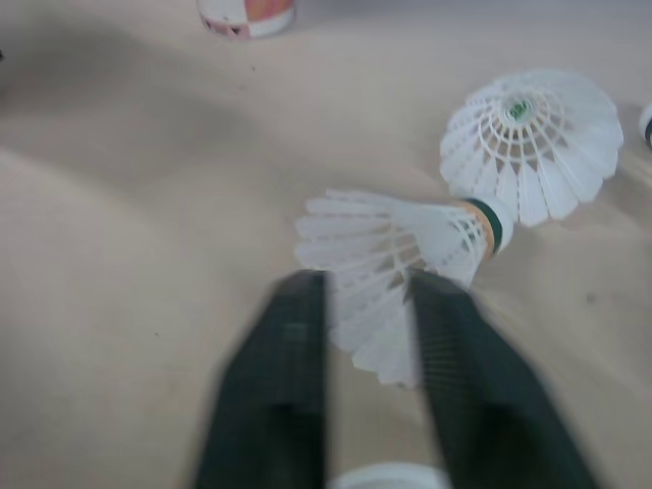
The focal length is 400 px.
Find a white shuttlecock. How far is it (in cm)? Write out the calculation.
Location: (533, 142)
Opposite edges: (459, 110), (612, 176)
Size in pixels = √((612 − 459)² + (176 − 110)²) = 167 px
Physical size ≈ 7.3 cm
Distance from the camera = focal length × physical size / size in pixels = 400 × 7.3 / 167 = 17.5 cm
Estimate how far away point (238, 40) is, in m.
0.28
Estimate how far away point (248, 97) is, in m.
0.24
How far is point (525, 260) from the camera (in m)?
0.17
